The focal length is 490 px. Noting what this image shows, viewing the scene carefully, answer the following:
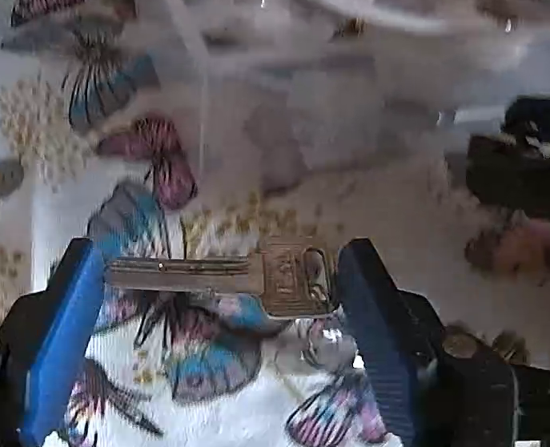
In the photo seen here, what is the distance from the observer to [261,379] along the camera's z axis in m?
0.159

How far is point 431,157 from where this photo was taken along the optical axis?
232mm

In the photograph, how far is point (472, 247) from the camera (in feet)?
0.677

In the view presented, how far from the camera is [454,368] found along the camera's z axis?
7.7cm

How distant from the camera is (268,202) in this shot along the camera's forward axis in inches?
7.95

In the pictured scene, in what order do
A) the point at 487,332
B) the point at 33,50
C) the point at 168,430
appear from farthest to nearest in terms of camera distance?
1. the point at 33,50
2. the point at 487,332
3. the point at 168,430

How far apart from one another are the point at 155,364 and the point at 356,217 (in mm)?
101

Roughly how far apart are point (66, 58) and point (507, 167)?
215 mm

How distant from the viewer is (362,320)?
103mm

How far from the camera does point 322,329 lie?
17.4cm

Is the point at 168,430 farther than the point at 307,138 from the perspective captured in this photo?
No

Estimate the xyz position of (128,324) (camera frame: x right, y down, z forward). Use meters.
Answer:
(-0.049, 0.036, 0.163)

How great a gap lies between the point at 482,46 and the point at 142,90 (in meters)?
0.161

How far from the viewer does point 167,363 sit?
6.19 inches

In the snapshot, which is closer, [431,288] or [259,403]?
[259,403]

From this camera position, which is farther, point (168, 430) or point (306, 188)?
point (306, 188)

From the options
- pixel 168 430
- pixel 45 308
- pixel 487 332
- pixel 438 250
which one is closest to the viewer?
pixel 45 308

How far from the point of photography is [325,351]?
0.556ft

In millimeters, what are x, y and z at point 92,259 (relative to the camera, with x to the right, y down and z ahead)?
(-40, 9, 105)

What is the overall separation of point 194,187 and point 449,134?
0.430ft

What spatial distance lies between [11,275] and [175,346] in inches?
2.51

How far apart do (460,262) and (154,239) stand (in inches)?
4.98

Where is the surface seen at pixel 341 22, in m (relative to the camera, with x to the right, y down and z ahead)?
(0.046, -0.130, 0.302)
